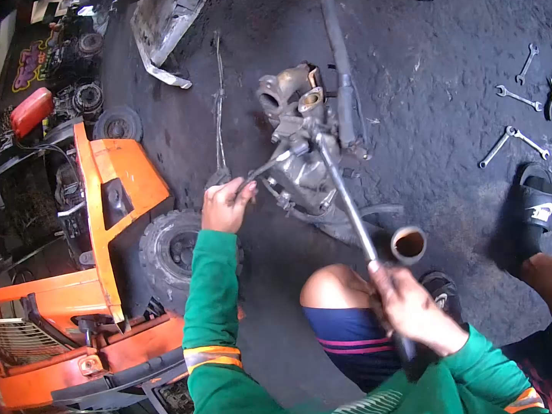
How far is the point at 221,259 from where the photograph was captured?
0.400 metres

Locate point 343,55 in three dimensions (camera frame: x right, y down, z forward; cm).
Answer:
(10.3, -25.2, 32.0)

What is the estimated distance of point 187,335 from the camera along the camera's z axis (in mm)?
352

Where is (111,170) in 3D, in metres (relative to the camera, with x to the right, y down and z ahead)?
(-0.997, -0.221, 1.155)

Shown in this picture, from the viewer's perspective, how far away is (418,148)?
49.5cm

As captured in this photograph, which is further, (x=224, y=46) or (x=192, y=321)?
(x=224, y=46)

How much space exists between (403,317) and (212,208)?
330 mm

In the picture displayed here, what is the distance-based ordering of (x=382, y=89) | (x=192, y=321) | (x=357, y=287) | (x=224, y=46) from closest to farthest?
(x=192, y=321), (x=357, y=287), (x=382, y=89), (x=224, y=46)

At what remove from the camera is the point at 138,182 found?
3.683ft

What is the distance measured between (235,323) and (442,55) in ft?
2.470

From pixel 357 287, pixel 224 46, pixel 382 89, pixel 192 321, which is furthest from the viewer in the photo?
pixel 224 46

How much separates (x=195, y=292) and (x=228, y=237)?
0.115 meters

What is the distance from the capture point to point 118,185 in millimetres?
1071

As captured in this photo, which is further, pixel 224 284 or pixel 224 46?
pixel 224 46

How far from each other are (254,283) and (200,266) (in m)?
0.838

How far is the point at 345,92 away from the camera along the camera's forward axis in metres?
0.340

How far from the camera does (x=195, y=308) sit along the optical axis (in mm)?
368

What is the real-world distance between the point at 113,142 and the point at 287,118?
1.324 metres

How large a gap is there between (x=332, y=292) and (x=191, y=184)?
3.472 feet

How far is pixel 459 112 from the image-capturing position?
1.307 feet

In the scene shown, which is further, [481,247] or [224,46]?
[224,46]

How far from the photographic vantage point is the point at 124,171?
115.9cm

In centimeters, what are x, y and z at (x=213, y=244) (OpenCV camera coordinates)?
(-11.2, 6.5, 40.5)
